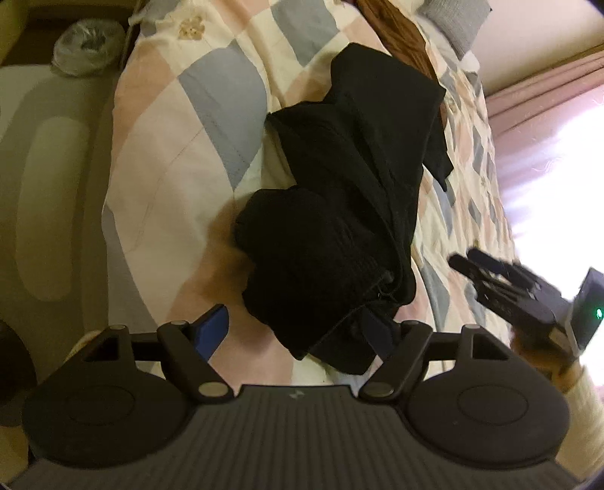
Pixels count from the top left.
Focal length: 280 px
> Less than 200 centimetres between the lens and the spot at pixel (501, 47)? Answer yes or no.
yes
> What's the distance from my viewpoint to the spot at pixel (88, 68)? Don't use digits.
fifty-nine centimetres
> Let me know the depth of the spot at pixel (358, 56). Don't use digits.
thirty-four centimetres
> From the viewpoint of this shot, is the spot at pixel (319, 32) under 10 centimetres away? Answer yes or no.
no
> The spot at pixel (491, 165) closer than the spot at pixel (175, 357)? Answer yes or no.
no
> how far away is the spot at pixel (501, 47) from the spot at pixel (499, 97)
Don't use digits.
forty-five centimetres
